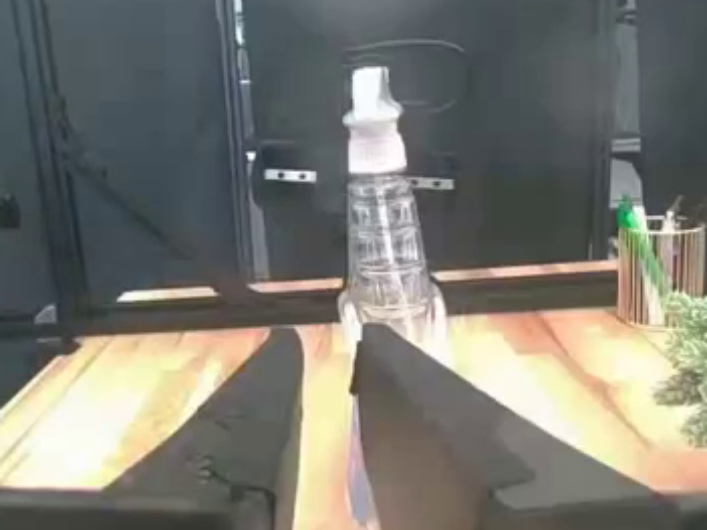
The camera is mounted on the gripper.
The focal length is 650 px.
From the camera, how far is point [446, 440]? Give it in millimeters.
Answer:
71
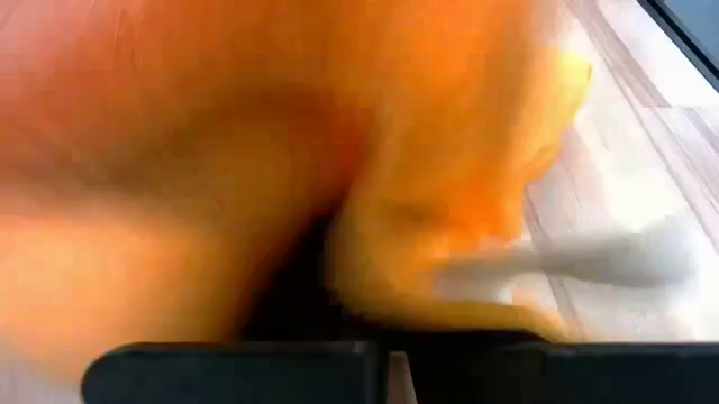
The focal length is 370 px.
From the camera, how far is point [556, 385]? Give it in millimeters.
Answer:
35
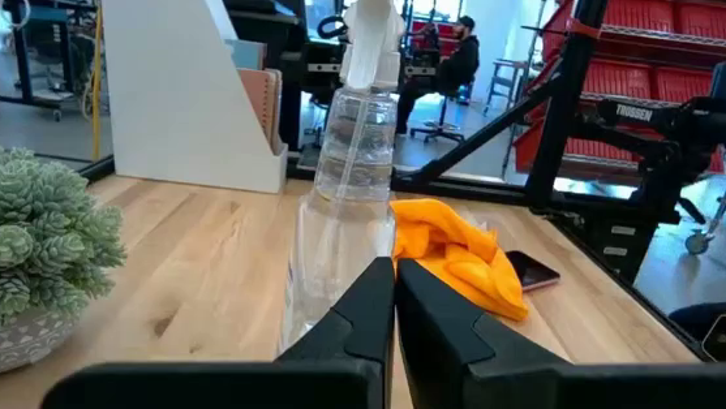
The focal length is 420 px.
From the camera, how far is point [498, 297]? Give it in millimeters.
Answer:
419
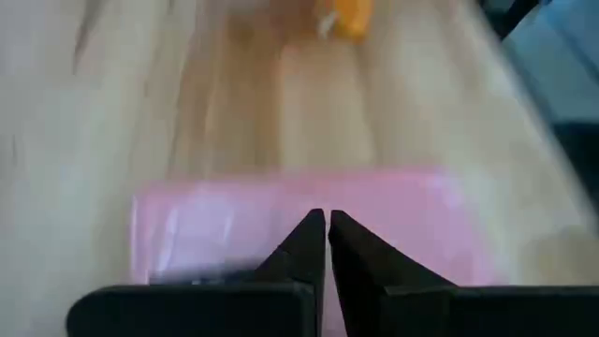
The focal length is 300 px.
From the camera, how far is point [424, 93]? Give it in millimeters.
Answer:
209
